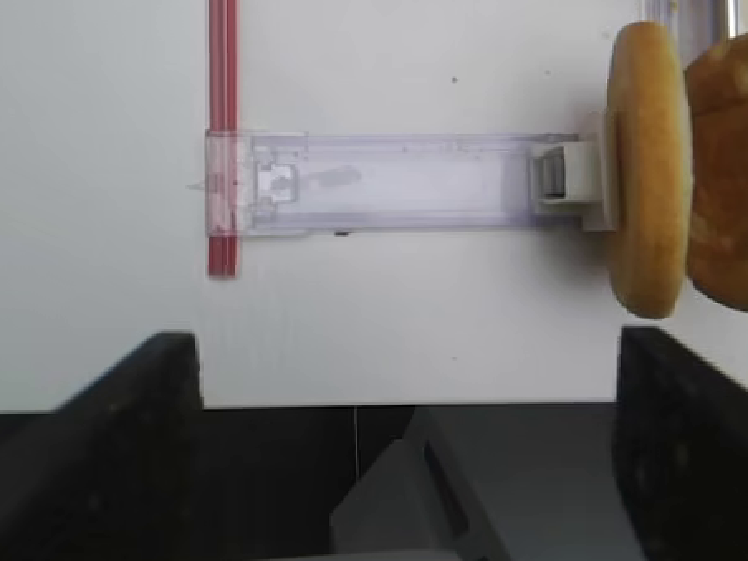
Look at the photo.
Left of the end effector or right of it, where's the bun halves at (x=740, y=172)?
It's right for the bun halves at (x=740, y=172).
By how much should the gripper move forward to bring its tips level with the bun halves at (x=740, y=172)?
The bun halves at (x=740, y=172): 137 mm.
